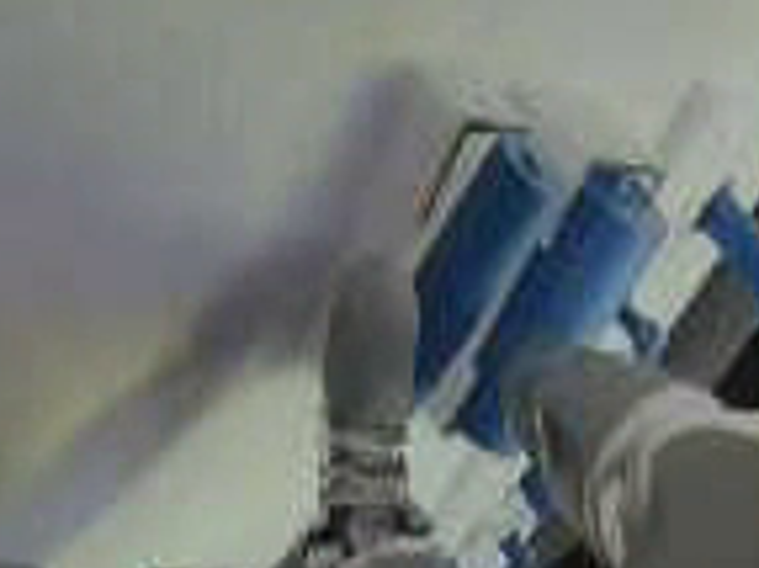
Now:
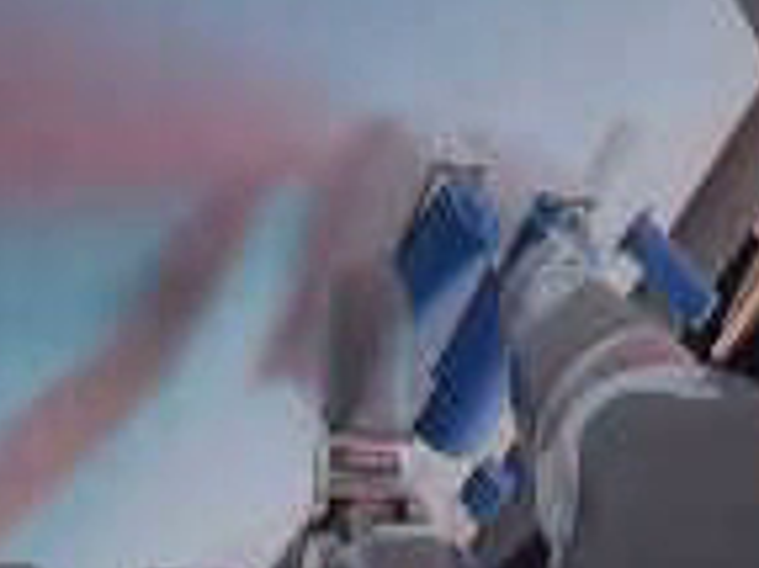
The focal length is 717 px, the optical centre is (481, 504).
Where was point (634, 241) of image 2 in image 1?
[711, 219]
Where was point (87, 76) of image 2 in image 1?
[37, 45]
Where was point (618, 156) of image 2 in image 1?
[694, 122]
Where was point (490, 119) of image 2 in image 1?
[546, 75]
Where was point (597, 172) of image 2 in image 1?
[669, 139]
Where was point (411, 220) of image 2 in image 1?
[445, 185]
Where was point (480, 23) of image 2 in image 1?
out of view
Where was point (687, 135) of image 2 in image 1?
out of view
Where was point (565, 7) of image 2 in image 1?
out of view
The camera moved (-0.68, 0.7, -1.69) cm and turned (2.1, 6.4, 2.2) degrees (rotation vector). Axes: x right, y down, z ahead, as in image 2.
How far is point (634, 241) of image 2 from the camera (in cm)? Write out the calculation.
Same point in image 1: (711, 219)
Lens distortion: too large to triangulate
Depth: about 26.7 cm
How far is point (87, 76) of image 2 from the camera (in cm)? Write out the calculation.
Same point in image 1: (37, 45)
Lens distortion: too large to triangulate
Depth: about 7.3 cm
